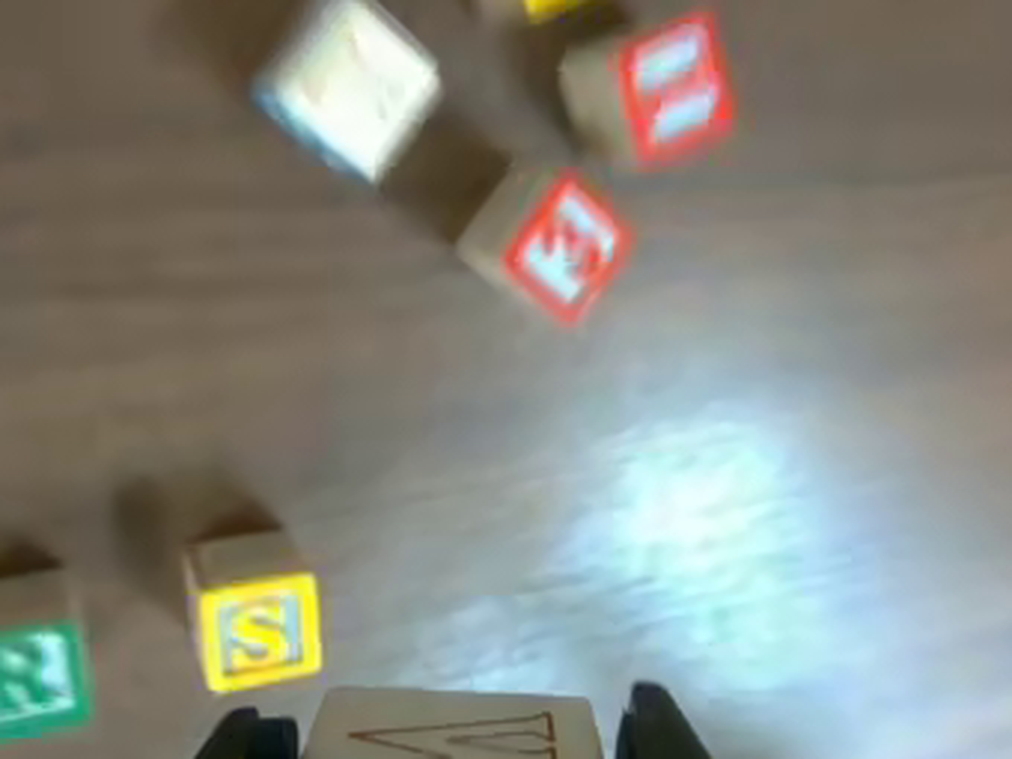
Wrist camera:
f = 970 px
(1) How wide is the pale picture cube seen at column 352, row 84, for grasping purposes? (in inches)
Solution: 1.3
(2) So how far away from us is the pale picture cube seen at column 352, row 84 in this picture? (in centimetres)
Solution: 22.4
